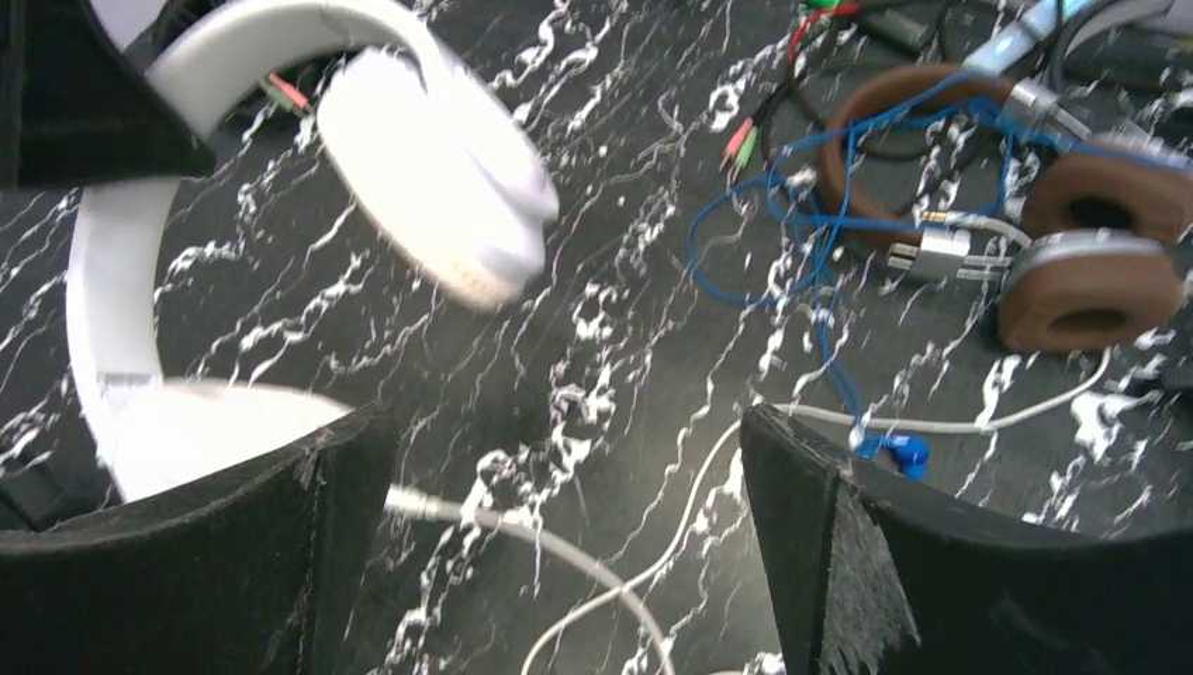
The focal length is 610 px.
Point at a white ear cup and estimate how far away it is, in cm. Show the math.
Pixel: (466, 232)
Edges: (345, 67), (522, 287)
Apparent size = √((522 − 345)² + (287 − 67)²) = 282 px
Actual size ≈ 8.7 cm
Depth = focal length × actual size ÷ apparent size = 610 × 8.7 ÷ 282 = 18.8 cm
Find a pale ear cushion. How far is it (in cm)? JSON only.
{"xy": [196, 428], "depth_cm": 20.6}
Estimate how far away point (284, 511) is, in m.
0.095
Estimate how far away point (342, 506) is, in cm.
11.7
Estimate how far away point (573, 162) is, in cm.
46.8
